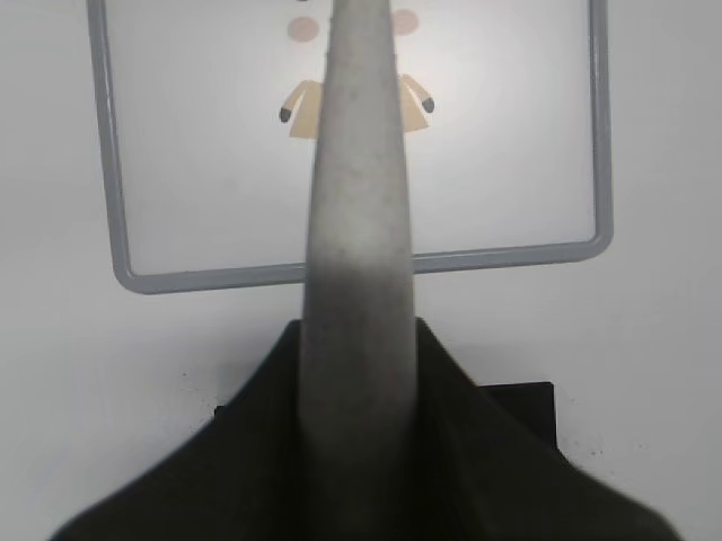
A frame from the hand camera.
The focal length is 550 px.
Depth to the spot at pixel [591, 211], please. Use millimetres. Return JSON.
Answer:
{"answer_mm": 242}
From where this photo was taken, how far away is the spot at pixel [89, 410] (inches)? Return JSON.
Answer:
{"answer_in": 10.3}
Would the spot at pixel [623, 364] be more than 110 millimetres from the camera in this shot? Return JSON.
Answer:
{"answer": true}
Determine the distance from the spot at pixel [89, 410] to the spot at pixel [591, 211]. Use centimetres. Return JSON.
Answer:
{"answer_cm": 24.7}
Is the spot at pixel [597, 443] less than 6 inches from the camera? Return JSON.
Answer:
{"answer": false}
